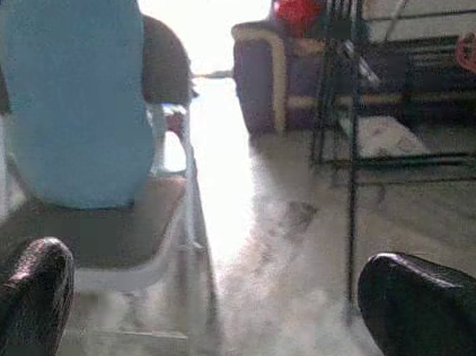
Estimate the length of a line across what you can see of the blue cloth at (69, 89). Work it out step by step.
Physical span ≈ 25.3 cm
Endpoints: (9, 95), (140, 84)
Span in pixels = √((140 - 9)² + (95 - 84)²) = 131 px
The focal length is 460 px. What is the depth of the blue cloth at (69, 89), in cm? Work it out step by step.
Depth = focal length × physical span / span in pixels = 460 × 25.3 / 131 = 88.8 cm
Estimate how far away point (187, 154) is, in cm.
89.5
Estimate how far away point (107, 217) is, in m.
0.878
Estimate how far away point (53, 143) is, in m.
0.877
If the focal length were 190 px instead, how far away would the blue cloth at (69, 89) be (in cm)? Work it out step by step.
Depth = focal length × physical span / span in pixels = 190 × 25.3 / 131 = 36.7 cm
